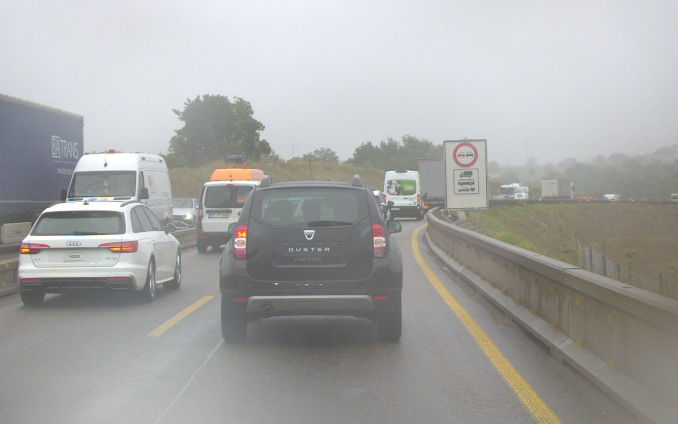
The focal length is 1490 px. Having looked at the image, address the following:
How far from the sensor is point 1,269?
822 inches

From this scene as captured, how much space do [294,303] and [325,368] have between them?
26.6 inches

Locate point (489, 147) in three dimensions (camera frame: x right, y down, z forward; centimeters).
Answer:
(434, -184, 4287)

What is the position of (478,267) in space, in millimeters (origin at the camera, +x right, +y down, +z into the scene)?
(2243, 884, 23932)

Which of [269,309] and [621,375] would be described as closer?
[621,375]

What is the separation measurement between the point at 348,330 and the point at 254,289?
966 mm

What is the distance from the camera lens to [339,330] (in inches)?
555

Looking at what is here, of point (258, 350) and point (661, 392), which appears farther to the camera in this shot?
point (258, 350)

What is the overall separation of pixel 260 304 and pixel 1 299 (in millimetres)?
6377

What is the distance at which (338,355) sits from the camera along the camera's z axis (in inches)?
553

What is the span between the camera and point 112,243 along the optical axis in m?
19.4

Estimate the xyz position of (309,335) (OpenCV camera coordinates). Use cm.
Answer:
(-28, 115, 1401)

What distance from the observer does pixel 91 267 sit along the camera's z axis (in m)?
19.4

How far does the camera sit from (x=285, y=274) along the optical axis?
13994mm

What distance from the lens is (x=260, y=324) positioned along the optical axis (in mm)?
14057

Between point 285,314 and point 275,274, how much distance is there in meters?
0.42

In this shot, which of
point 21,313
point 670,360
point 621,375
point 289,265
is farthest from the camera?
point 21,313

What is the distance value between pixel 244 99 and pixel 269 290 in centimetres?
180

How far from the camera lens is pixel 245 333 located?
14052 mm

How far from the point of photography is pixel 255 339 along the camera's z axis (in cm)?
1405

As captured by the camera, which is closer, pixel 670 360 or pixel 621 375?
pixel 670 360

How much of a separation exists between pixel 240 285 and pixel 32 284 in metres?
6.14

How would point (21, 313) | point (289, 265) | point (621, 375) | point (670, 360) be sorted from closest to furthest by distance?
point (670, 360) → point (621, 375) → point (289, 265) → point (21, 313)
